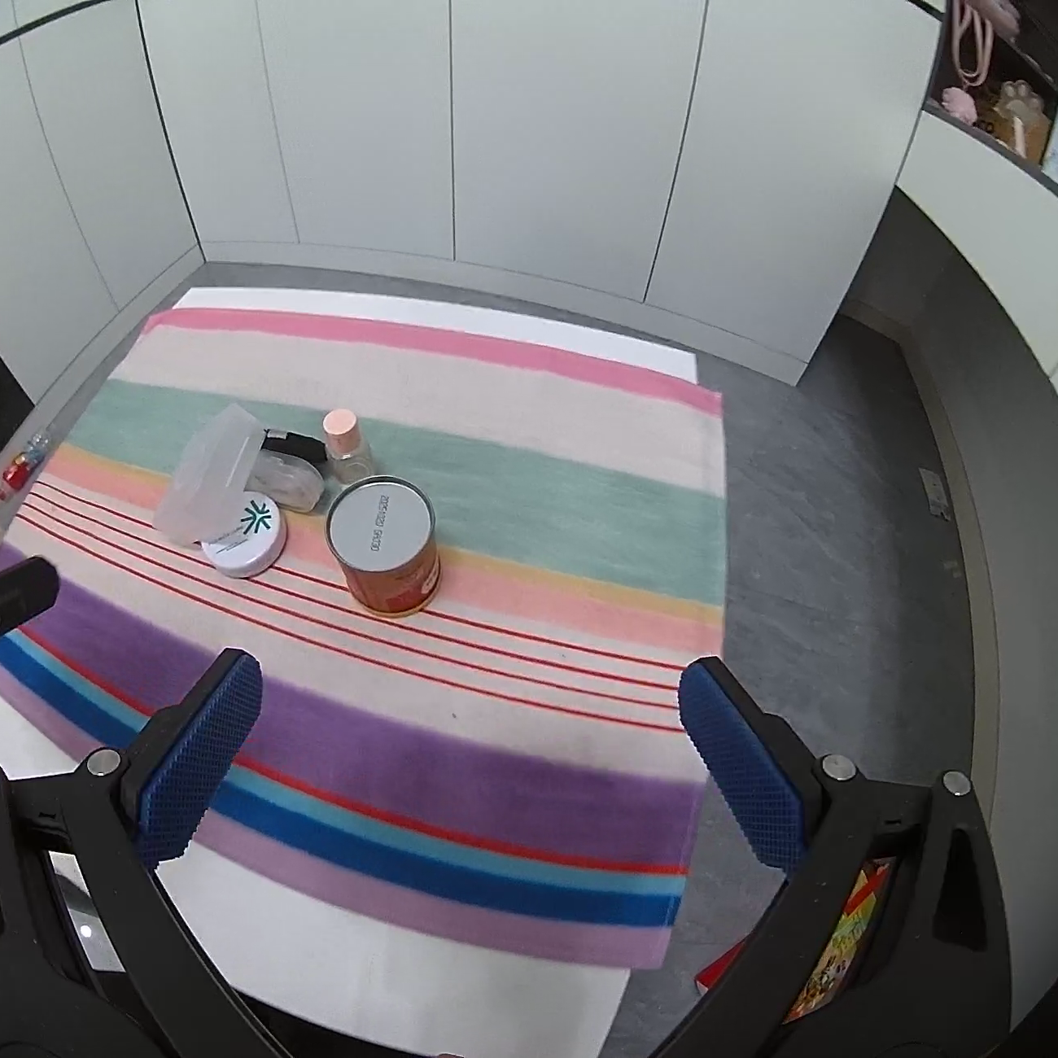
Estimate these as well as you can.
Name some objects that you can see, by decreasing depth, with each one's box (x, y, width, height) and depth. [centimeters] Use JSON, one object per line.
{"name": "black plastic object", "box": [262, 429, 66, 40], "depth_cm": 30.6}
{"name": "translucent plastic container", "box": [248, 451, 76, 62], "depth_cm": 29.8}
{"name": "clear bottle", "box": [322, 409, 53, 75], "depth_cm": 29.2}
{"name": "white round container", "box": [201, 492, 85, 86], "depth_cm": 28.7}
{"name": "translucent plastic container", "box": [153, 404, 112, 140], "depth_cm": 27.0}
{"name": "metal tin can", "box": [326, 476, 114, 140], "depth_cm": 24.4}

